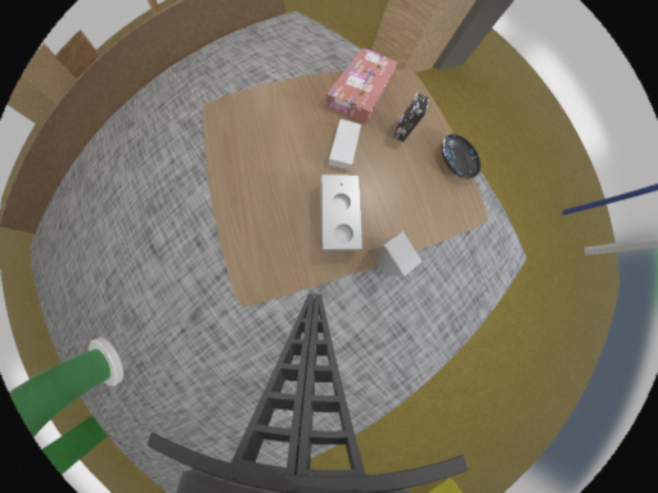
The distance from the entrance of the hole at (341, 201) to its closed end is 10 mm.
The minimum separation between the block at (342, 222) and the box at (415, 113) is 109 mm.
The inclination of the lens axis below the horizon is 82°.
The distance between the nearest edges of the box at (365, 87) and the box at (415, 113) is 45 mm.
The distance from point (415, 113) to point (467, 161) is 149 mm.
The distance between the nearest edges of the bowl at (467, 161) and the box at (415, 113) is 57 mm.
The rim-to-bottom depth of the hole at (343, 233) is 12 mm.
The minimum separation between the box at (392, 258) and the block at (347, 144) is 104 mm.
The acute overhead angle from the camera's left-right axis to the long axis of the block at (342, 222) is 89°.
